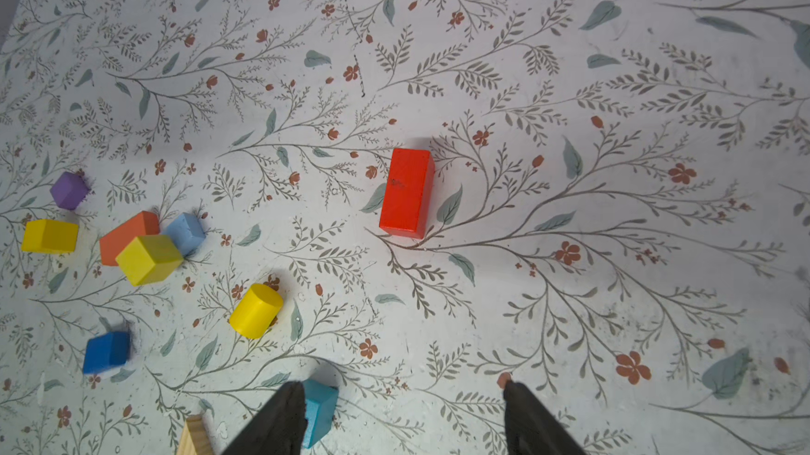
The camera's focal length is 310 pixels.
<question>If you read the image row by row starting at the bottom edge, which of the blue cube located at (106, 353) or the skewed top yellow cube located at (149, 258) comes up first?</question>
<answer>the blue cube</answer>
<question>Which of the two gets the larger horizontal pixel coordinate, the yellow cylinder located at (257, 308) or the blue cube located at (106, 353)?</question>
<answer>the yellow cylinder</answer>
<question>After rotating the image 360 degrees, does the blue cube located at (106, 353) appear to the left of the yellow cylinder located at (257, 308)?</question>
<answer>yes</answer>
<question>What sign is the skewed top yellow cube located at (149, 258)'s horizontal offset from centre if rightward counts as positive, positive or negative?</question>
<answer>negative</answer>
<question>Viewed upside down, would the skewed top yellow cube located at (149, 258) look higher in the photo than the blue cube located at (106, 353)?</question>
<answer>no</answer>
